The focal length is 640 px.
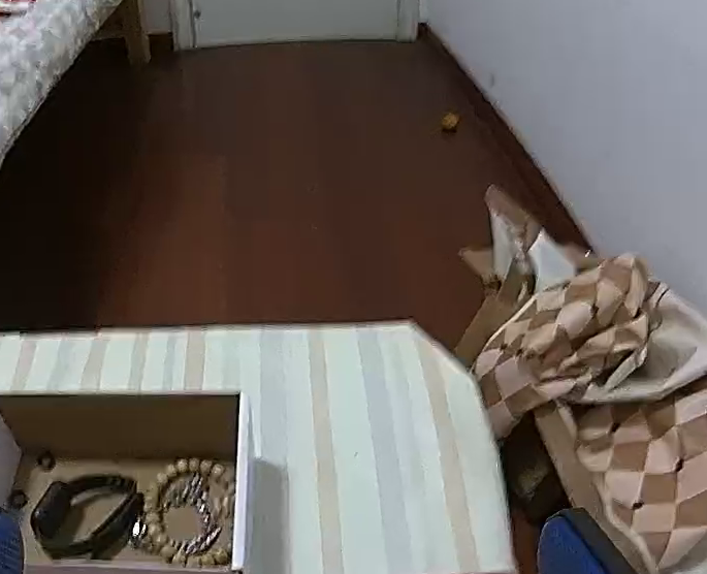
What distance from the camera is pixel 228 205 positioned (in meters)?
1.450

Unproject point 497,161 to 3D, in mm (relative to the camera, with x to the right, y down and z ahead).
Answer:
(392, -338, 1665)

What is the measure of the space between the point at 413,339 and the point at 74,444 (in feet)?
0.887

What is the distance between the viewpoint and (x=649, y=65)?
0.963 metres

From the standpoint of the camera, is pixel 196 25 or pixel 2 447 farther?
pixel 196 25

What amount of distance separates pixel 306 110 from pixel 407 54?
0.640 metres

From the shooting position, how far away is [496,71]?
67.20 inches

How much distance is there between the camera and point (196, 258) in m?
1.296

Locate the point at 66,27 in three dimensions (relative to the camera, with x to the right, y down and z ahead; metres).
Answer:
(-0.610, -0.583, 1.211)

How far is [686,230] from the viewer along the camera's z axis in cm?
91.9

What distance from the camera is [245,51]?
7.427ft

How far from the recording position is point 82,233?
4.420 feet

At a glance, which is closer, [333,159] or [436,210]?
[436,210]

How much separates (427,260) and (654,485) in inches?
28.82

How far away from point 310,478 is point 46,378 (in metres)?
0.229

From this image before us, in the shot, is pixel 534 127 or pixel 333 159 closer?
pixel 534 127

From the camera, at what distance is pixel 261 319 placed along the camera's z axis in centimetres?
116.7

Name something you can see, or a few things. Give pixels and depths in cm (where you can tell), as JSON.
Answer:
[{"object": "checkered bag", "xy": [625, 385], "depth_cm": 75.5}, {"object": "table", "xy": [357, 416], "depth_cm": 45.1}, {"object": "black band", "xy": [89, 511]}, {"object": "wooden bead bracelet", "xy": [204, 485]}]
